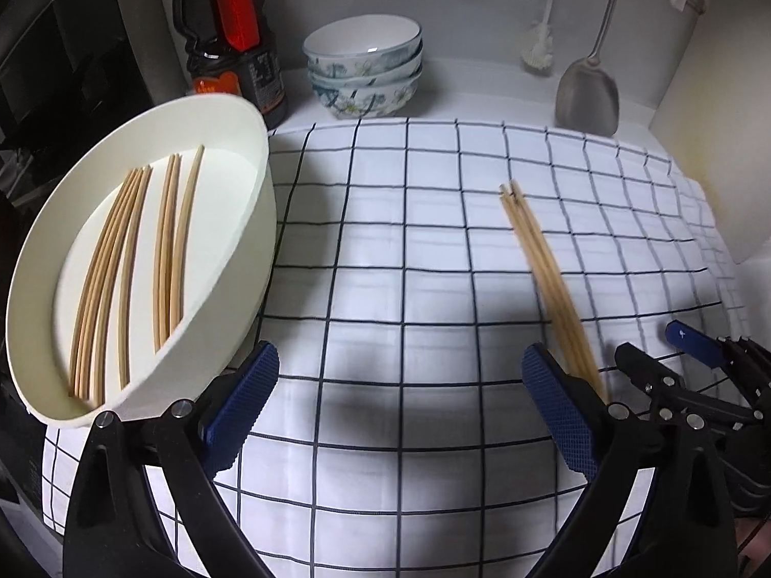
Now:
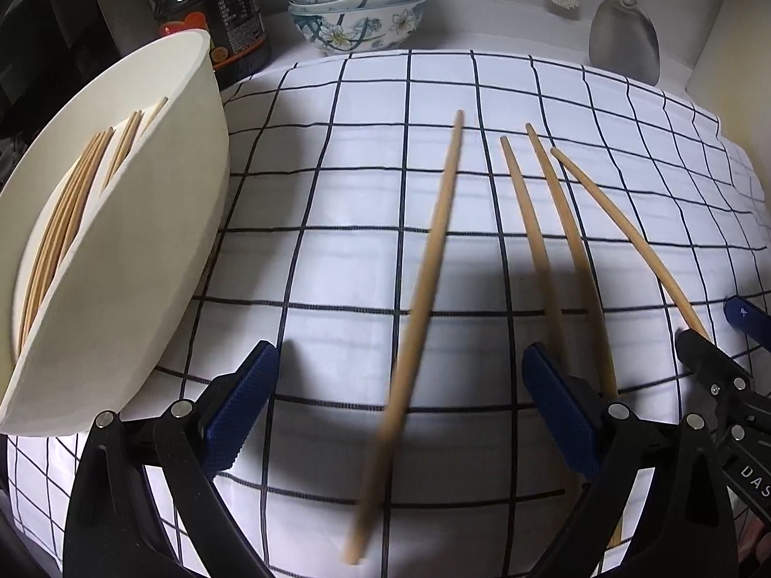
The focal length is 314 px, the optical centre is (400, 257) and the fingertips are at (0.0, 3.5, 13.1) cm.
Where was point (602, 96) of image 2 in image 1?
[560, 153]
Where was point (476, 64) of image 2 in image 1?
[459, 133]
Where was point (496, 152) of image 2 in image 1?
[474, 209]
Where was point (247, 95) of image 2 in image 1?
[276, 152]
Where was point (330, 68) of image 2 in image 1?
[344, 134]
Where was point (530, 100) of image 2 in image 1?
[501, 163]
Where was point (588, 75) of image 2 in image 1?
[550, 136]
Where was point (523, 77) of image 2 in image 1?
[496, 143]
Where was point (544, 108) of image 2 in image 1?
[511, 170]
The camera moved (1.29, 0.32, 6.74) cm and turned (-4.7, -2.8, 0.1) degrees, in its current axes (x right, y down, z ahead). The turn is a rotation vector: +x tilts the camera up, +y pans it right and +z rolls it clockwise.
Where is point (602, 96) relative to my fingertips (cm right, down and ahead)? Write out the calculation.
In image 1: (560, 153)
Lens distortion: too large to triangulate
Depth by eye: about 18.8 cm
Right of the camera: about 16.1 cm
Down from the camera: about -12.9 cm
Offset = (right, down, depth) - fingertips = (16.1, -12.9, 18.8) - (0.0, 3.5, 13.1) = (16.1, -16.4, 5.7) cm
If I closed now, would that point be between the fingertips? no
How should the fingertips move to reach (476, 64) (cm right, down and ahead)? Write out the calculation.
In image 1: (459, 133)
Lens distortion: too large to triangulate
Depth by eye: about 19.1 cm
Right of the camera: about 5.4 cm
Down from the camera: about -14.0 cm
Offset = (right, down, depth) - fingertips = (5.4, -14.0, 19.1) - (0.0, 3.5, 13.1) = (5.4, -17.5, 6.0) cm
If I closed now, would that point be between the fingertips? no
